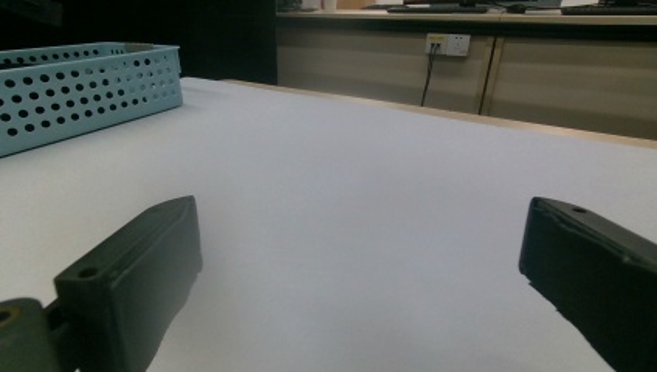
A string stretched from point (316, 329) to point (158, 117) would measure 411 mm.
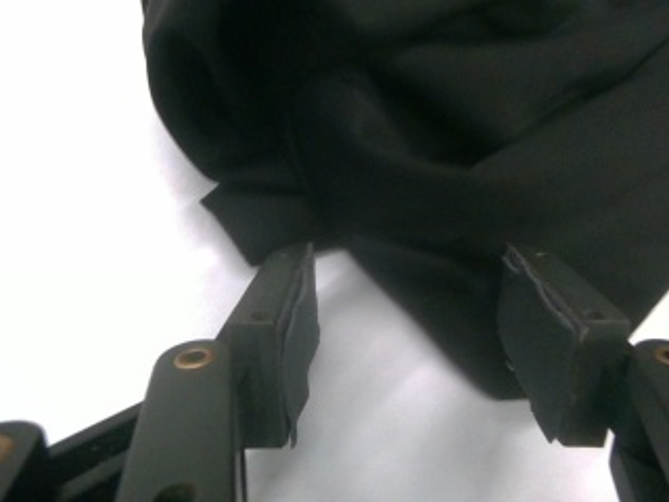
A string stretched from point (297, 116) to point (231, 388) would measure 72 mm.
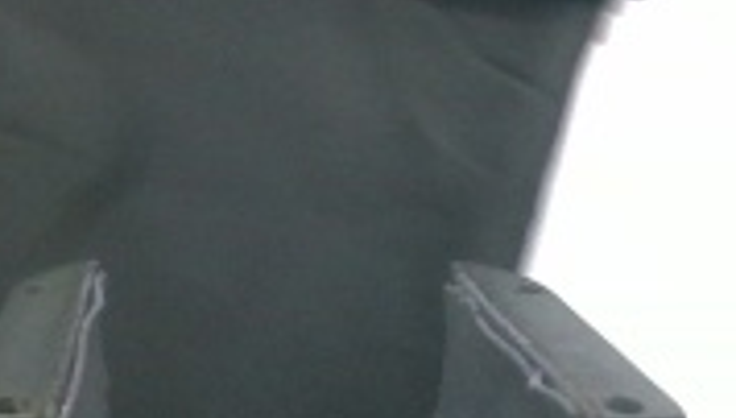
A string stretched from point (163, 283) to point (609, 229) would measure 75 mm.
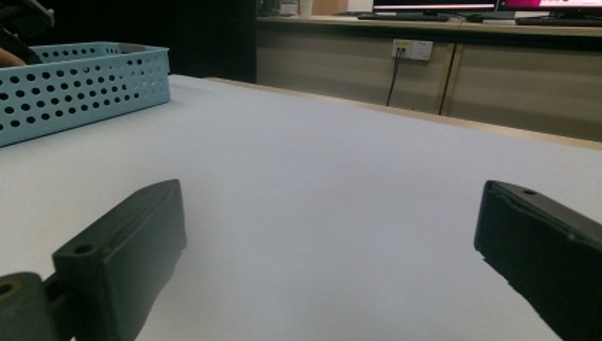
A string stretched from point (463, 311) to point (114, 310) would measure 170 mm.
